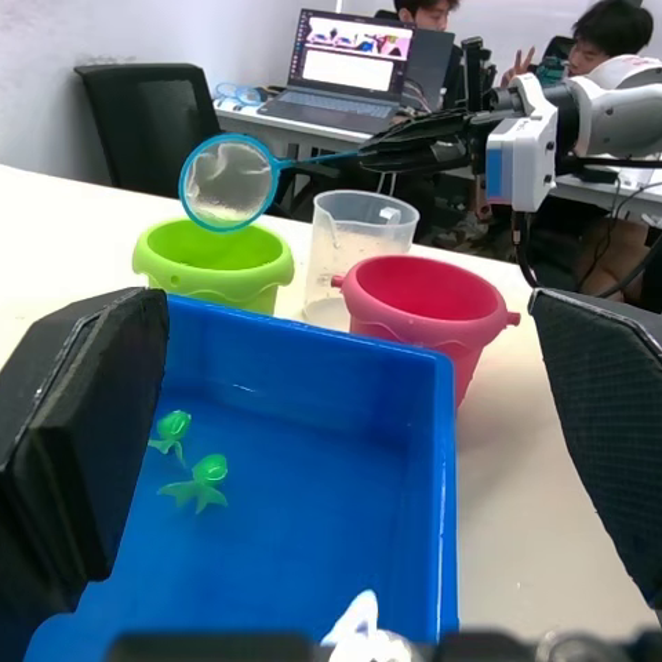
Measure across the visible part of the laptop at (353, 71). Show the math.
Physical size ≈ 31.0 cm
Edges: (290, 60), (403, 81)
Size in the image = √((403 - 290)² + (81 - 60)²) = 115 px
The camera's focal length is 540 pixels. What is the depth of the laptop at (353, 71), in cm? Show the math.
Depth = focal length × physical size / size in the image = 540 × 31.0 / 115 = 145.6 cm
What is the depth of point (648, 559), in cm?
6.7
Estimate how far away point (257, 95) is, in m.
1.41
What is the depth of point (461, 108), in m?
0.38
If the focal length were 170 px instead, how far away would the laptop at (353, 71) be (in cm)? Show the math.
Depth = focal length × physical size / size in the image = 170 × 31.0 / 115 = 45.8 cm
